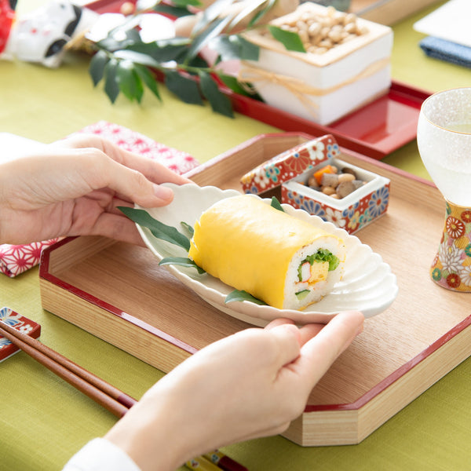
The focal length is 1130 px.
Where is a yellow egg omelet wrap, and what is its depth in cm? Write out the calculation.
Pixel: (265, 251)
Edges: (195, 224), (337, 279)
Size in pixels = √((337 - 195)² + (279 - 224)²) = 152 px
True size ≈ 11.1 cm
Depth = focal length · true size / size in pixels = 1130 · 11.1 / 152 = 82.5 cm
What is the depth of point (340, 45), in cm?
113.7
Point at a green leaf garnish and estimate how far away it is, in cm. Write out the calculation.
Pixel: (157, 227)
Edges: (118, 206), (189, 246)
Size in pixels = √((189 - 118)² + (246 - 206)²) = 81 px
True size ≈ 6.4 cm
Depth = focal length · true size / size in pixels = 1130 · 6.4 / 81 = 89.3 cm
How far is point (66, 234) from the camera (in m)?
0.916
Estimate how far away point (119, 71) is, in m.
1.213
